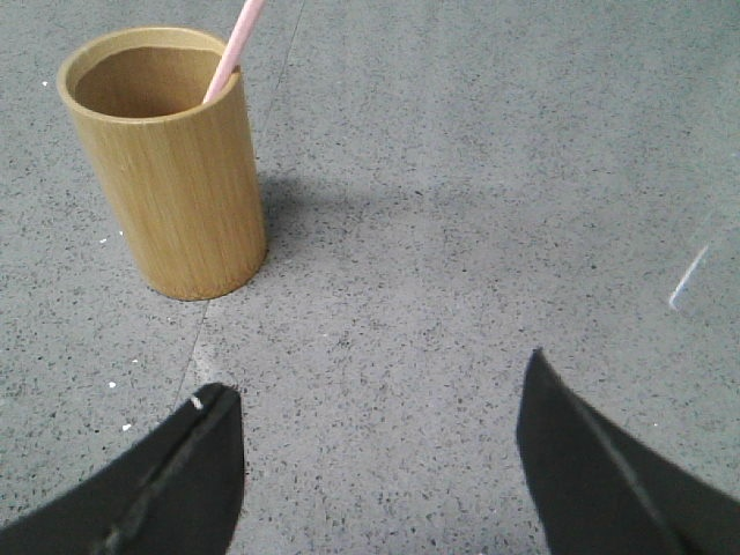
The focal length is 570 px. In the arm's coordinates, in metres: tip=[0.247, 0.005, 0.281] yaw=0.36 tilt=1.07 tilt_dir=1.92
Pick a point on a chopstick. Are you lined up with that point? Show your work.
Chopstick: at (234, 47)
Going straight down, the gripper lands: below the picture
Offset right in the picture: about -0.062 m
Offset up in the picture: about 0.192 m
Picture right, in the arm's axes = (cos(yaw), sin(yaw)) = (cos(0.36), sin(0.36)) = (0.936, 0.352)
Picture up, in the arm's axes = (-sin(yaw), cos(yaw)) = (-0.352, 0.936)
Move = offset right * picture right + offset up * picture up = -0.062 * (0.936, 0.352) + 0.192 * (-0.352, 0.936) = (-0.126, 0.158) m
New position = tip + move = (0.247, 0.005) + (-0.126, 0.158) = (0.121, 0.163) m
Length of the move = sqrt((-0.126)^2 + 0.158^2) = 0.202 m
Lined up (within 0.02 m)? 0.202 >= 0.02, so no
